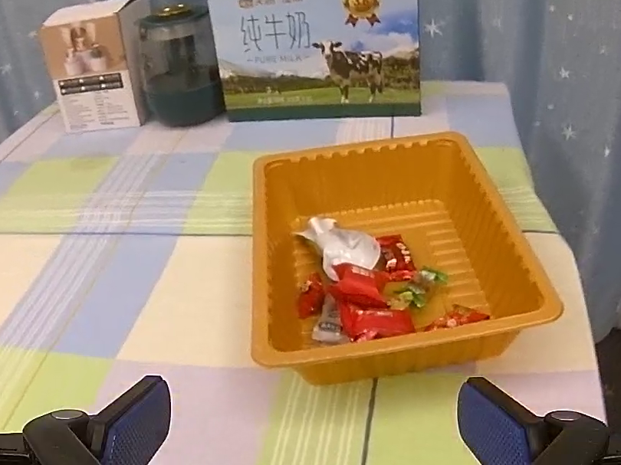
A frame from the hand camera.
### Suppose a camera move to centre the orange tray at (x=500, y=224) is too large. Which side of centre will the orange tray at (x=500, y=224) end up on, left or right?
left

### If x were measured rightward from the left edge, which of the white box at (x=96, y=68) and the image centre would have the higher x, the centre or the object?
the centre

